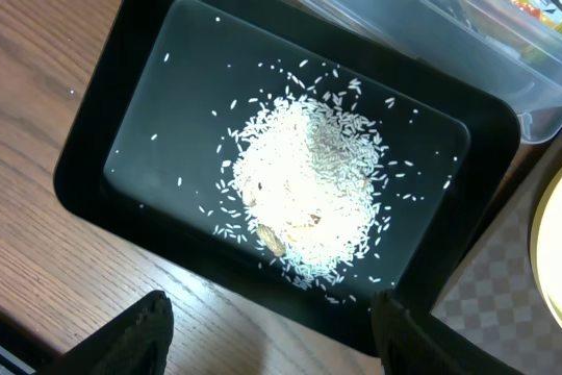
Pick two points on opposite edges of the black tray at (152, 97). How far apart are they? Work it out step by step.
Actual size ≈ 27.4 cm
Edges: (95, 69), (466, 242)
Apparent size = √((466 - 95)² + (242 - 69)²) = 409 px
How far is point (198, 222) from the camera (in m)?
0.266
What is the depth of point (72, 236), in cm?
27.8
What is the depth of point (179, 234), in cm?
26.6
